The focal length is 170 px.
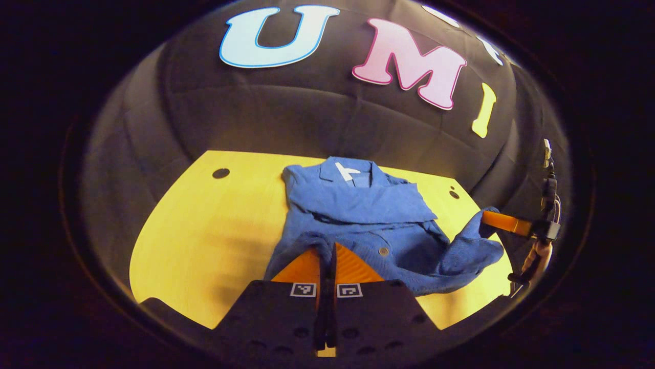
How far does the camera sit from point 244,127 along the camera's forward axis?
39.9cm

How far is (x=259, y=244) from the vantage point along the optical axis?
0.27 metres

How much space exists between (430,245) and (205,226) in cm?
49.9

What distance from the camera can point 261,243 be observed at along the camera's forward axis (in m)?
0.28

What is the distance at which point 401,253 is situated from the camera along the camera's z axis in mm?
280

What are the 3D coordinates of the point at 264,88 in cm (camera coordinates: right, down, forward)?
(-16.0, -29.2, 32.5)

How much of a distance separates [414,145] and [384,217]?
318mm

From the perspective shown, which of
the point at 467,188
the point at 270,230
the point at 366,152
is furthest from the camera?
the point at 467,188

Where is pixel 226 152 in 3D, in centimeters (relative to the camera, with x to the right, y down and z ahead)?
(-35.6, -14.4, 49.2)

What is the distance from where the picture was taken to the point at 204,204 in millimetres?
325

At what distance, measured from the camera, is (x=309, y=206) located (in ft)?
1.10

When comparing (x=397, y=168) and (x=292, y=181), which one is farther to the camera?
(x=397, y=168)

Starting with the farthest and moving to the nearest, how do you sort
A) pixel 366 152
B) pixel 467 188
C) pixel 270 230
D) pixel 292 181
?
pixel 467 188 > pixel 366 152 > pixel 292 181 > pixel 270 230

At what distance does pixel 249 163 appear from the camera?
1.507ft

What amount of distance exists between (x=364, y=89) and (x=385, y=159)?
268mm

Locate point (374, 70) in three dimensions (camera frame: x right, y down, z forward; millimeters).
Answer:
(122, -340, 300)

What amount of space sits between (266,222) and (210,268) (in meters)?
0.17

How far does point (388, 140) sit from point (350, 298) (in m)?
0.49

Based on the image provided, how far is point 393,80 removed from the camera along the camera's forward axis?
1.042ft

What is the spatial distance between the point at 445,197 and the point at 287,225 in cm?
56.3

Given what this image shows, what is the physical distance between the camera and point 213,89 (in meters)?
0.29

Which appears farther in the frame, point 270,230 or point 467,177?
point 467,177

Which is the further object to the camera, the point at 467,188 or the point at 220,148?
the point at 467,188
